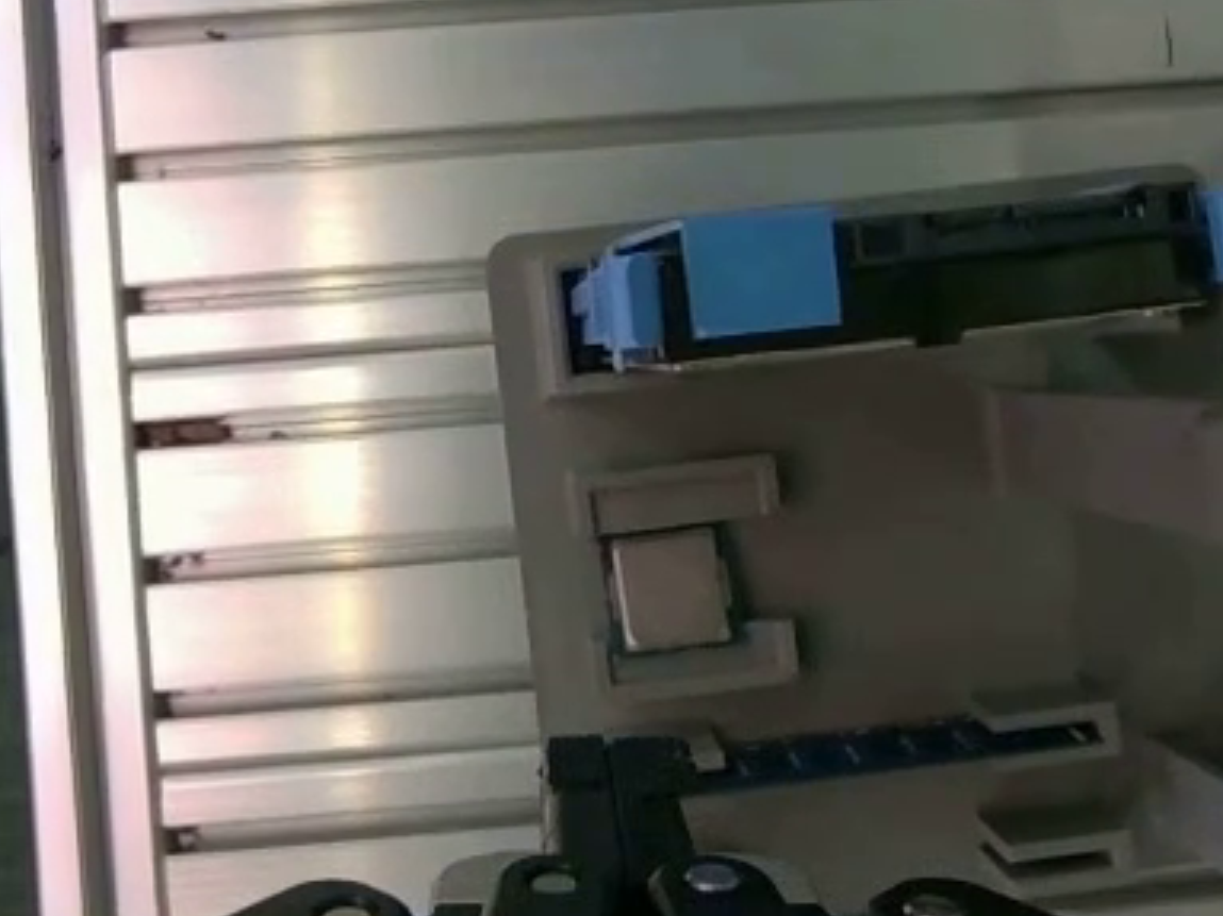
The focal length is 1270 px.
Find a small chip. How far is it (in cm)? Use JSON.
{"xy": [672, 592], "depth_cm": 35.9}
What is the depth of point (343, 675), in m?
0.37
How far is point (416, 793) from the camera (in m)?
0.37
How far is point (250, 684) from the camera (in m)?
0.37
